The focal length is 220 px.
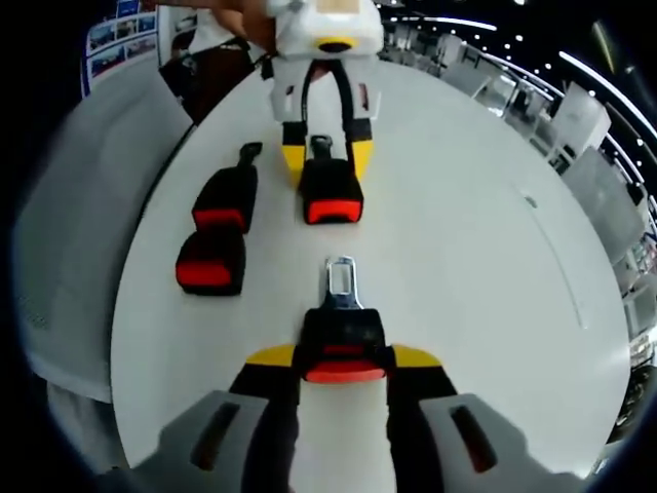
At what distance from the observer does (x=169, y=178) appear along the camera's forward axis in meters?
0.211

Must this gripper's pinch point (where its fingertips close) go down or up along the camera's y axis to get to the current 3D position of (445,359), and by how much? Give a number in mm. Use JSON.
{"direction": "down", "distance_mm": 20}

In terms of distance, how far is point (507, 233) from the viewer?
0.218m

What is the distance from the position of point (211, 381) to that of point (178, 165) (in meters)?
0.272

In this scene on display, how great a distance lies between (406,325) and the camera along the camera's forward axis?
0.148 metres

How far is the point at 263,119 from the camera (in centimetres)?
30.1

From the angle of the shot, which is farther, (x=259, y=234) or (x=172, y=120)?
(x=172, y=120)

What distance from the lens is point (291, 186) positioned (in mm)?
213

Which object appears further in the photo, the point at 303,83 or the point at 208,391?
the point at 303,83

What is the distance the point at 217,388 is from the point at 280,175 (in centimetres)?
21.0

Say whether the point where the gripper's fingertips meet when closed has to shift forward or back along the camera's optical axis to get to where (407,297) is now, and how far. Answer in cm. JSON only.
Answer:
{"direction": "forward", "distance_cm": 3.5}

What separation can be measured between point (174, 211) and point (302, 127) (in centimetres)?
15.9

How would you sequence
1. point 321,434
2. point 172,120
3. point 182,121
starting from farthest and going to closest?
point 182,121 > point 172,120 > point 321,434

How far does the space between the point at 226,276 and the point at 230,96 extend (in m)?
0.513

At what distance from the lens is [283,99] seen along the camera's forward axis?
5.71 inches

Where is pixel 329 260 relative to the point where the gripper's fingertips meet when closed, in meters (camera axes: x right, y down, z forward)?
(-0.009, -0.055, 0.045)

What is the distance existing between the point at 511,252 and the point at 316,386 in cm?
25.6

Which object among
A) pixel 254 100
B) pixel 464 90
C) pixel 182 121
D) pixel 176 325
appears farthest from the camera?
pixel 464 90

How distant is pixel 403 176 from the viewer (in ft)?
0.799

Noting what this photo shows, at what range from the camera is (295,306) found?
0.487 feet

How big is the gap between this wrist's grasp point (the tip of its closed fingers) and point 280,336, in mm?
43

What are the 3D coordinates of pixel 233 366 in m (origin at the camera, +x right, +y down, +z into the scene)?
(-0.069, 0.077, 0.119)

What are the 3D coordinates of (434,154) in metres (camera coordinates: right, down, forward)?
(0.154, -0.151, 0.291)

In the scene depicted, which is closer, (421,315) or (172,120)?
(421,315)

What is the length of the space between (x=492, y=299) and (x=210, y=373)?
244 millimetres

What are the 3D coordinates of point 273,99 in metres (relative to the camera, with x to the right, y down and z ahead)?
(-0.052, -0.127, 0.144)

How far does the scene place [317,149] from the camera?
245 mm
